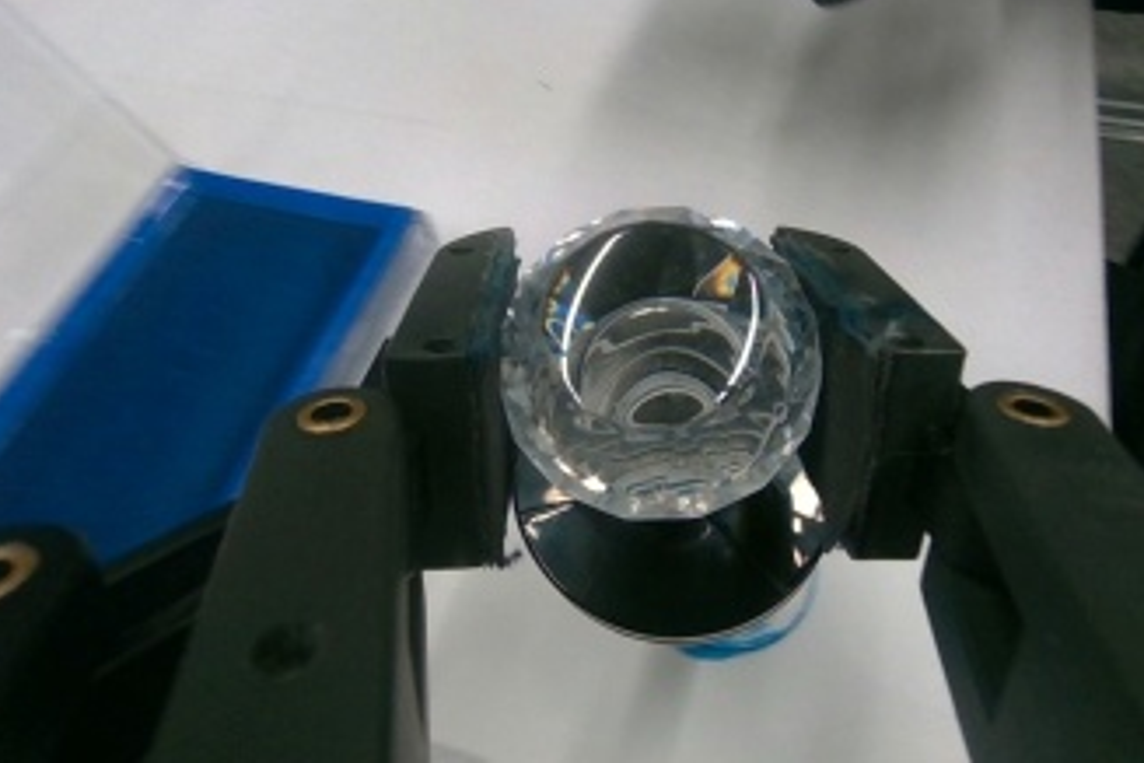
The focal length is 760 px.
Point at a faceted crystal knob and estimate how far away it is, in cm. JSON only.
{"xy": [659, 334], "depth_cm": 9.0}
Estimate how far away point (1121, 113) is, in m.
1.268
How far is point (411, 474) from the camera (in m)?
0.076
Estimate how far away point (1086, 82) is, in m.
0.249
